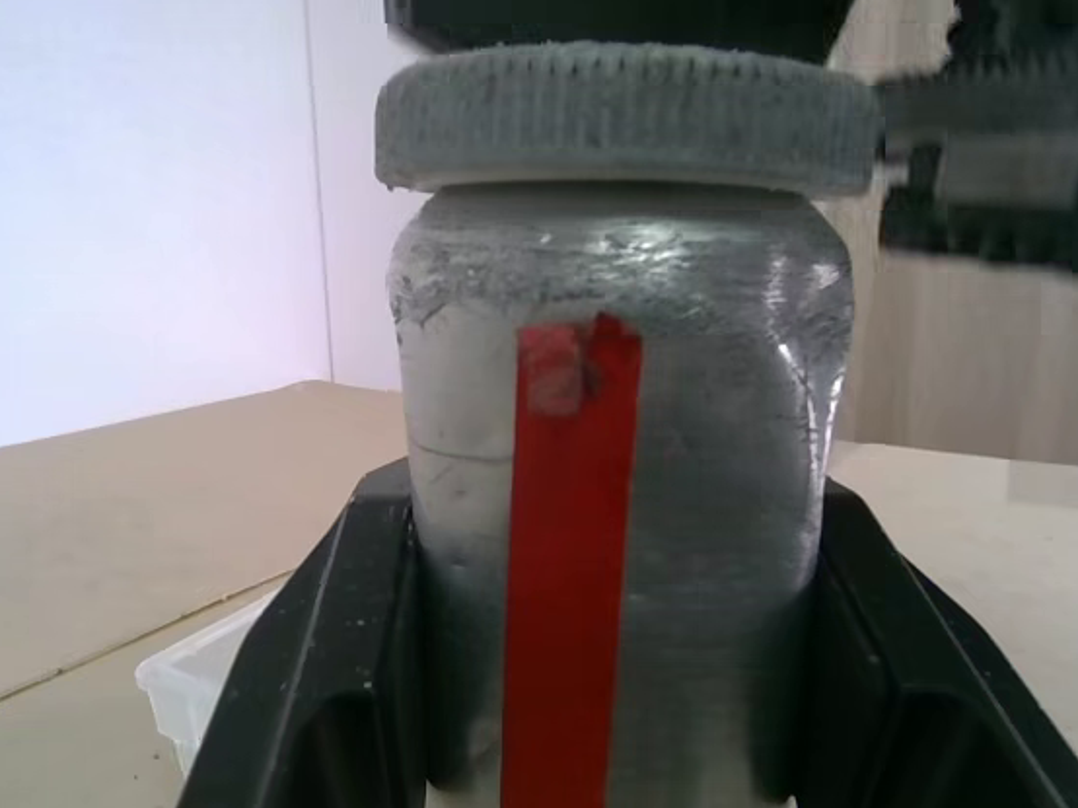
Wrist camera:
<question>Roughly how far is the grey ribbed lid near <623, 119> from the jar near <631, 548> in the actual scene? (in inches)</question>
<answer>1.3</answer>
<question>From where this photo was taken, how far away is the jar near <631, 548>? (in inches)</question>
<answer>2.4</answer>
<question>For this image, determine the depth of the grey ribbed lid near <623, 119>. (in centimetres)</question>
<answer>5.7</answer>
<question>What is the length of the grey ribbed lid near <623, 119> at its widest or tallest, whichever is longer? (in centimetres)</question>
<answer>4.2</answer>
